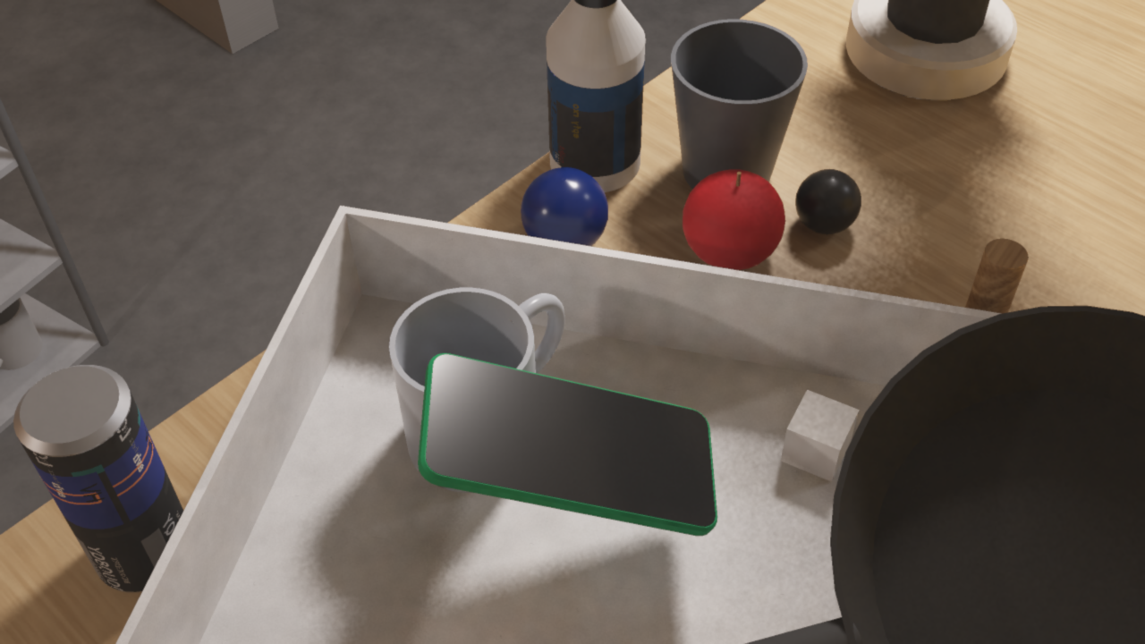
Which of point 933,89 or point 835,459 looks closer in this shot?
point 835,459

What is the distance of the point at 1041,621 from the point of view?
0.575 m

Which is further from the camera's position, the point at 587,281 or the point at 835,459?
the point at 587,281

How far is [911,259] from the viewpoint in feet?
2.713

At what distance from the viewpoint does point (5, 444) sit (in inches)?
71.94

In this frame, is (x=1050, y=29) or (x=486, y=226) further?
(x=1050, y=29)

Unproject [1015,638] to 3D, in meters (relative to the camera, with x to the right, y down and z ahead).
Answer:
(0.200, 0.143, 0.572)

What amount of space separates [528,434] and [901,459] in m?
0.179

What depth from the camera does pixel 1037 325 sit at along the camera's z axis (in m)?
0.593

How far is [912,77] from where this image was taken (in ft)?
3.006

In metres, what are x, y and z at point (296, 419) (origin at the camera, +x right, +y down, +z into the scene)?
(-0.159, 0.057, 0.733)

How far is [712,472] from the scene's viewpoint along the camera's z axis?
0.652 m

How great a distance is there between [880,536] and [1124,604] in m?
0.113

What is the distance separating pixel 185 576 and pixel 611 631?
8.45 inches

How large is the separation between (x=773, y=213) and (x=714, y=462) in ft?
0.548

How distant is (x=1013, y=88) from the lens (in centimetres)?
93.9

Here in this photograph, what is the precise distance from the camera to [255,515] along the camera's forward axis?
696mm
